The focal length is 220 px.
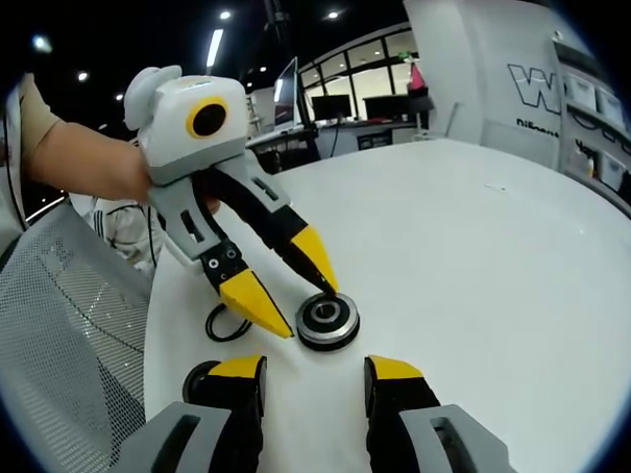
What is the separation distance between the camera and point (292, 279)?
0.20m

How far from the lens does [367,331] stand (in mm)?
139

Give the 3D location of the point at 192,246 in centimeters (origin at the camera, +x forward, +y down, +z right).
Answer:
(11.4, 0.5, -7.2)

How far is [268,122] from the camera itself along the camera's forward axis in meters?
3.64

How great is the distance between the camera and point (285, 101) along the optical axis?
64.6cm

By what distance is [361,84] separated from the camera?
2.88m

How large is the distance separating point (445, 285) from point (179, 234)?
0.20m

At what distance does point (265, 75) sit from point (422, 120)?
10.901 feet

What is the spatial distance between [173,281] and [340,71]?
4.10m

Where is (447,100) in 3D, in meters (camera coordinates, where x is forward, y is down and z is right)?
(1.419, -1.225, 1.163)

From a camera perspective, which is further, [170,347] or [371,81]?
[371,81]

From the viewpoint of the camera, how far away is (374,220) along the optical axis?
0.27 meters

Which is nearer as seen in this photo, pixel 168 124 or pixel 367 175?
pixel 168 124

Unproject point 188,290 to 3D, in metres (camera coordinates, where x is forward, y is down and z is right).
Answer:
(0.210, 0.058, -0.141)

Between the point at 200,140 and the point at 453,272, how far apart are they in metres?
0.22

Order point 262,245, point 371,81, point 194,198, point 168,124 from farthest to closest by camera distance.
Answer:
point 371,81, point 262,245, point 194,198, point 168,124

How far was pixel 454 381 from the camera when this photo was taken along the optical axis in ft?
0.30

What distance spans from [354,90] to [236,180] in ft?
12.53

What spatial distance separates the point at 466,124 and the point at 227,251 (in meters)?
1.91

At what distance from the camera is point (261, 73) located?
338.5 centimetres

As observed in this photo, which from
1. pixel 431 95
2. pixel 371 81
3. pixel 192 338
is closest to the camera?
pixel 192 338

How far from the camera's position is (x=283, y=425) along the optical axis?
0.09 metres

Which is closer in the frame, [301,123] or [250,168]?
[250,168]
